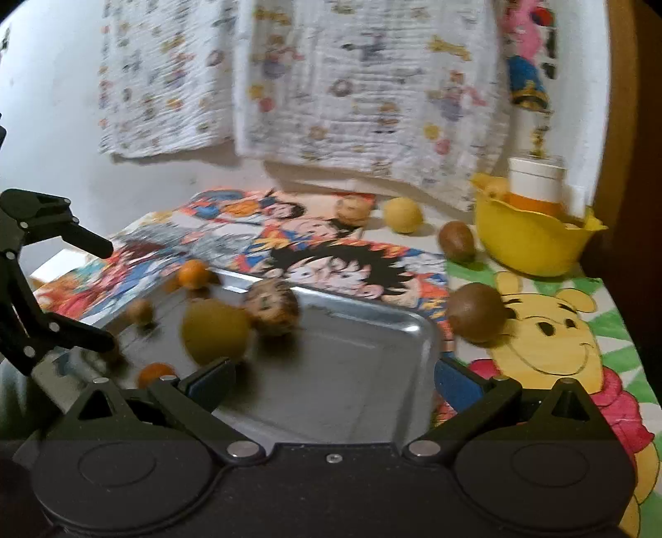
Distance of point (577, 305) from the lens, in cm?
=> 30.6 cm
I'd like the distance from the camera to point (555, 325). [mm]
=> 283 mm
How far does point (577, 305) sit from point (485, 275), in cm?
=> 13.7 cm
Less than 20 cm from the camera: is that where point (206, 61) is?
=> No
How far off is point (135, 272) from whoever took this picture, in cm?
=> 34.9 cm
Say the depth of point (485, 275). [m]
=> 0.375 m
